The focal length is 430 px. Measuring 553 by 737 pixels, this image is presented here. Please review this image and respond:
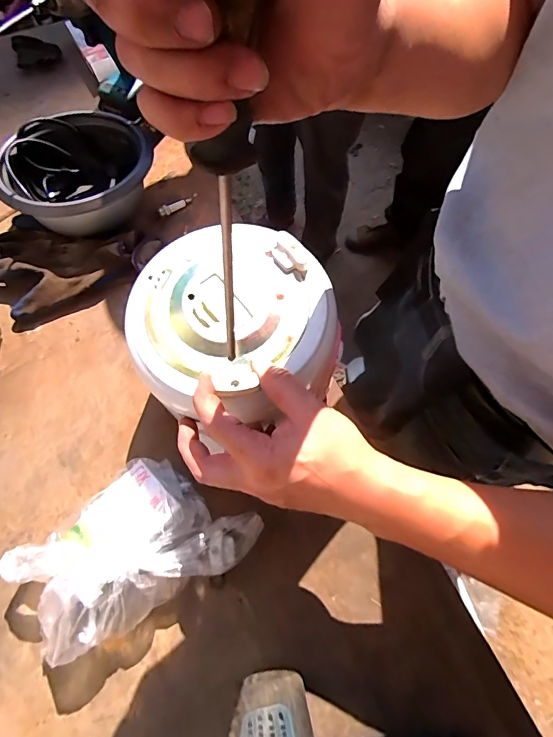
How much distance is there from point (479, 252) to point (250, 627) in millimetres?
384

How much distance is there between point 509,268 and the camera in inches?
12.93

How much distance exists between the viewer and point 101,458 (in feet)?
1.563

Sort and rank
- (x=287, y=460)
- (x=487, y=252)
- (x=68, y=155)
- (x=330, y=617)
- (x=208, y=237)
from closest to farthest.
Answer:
(x=287, y=460), (x=487, y=252), (x=208, y=237), (x=330, y=617), (x=68, y=155)

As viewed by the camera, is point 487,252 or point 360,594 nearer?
point 487,252

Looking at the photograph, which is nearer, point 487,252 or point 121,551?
point 487,252

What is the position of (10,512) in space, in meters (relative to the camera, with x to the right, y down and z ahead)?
(-0.272, 0.142, 0.457)

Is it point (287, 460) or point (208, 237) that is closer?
point (287, 460)

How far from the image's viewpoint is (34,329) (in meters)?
0.528

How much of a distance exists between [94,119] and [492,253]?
54.5 cm

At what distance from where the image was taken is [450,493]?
30.3 centimetres

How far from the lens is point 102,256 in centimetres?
51.9

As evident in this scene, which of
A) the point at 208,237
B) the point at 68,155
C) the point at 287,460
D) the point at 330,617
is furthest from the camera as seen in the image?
the point at 68,155

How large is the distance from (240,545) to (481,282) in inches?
12.36

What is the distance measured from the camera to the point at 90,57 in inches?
26.04

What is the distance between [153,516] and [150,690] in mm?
142

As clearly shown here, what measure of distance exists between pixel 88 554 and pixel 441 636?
32.2 cm

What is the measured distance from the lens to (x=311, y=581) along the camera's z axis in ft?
1.442

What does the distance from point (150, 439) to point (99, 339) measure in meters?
0.140

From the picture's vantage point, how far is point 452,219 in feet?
1.258

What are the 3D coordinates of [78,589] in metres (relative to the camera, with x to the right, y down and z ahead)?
(-0.161, 0.173, 0.372)

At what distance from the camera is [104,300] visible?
0.542 metres

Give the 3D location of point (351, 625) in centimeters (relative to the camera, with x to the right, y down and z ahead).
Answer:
(6.5, 22.4, 42.8)
